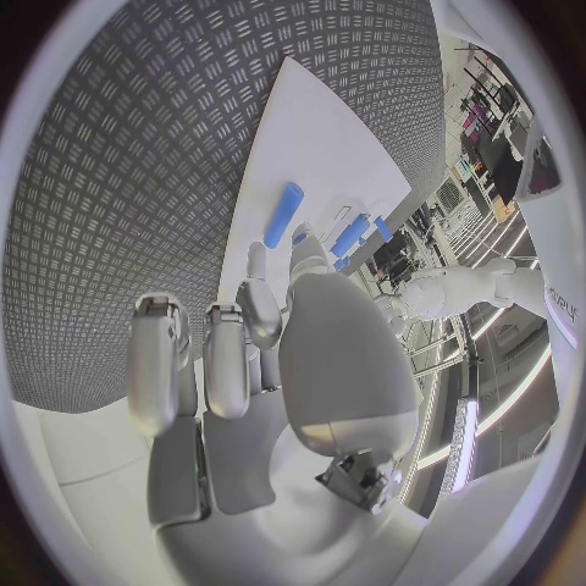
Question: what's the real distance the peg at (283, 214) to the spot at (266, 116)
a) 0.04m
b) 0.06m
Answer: b) 0.06m

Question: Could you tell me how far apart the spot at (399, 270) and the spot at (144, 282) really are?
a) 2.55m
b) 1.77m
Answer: b) 1.77m

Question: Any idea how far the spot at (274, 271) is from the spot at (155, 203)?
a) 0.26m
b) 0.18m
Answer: b) 0.18m

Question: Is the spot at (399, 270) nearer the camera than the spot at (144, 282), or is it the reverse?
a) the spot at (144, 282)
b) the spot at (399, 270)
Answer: a) the spot at (144, 282)

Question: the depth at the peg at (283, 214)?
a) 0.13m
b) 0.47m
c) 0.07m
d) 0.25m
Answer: a) 0.13m

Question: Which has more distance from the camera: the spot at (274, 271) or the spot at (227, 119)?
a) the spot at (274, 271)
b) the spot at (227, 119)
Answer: a) the spot at (274, 271)

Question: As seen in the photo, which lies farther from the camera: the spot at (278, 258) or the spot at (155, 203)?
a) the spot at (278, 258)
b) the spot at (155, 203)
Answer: a) the spot at (278, 258)

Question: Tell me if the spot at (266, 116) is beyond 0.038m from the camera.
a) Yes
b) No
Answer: a) Yes

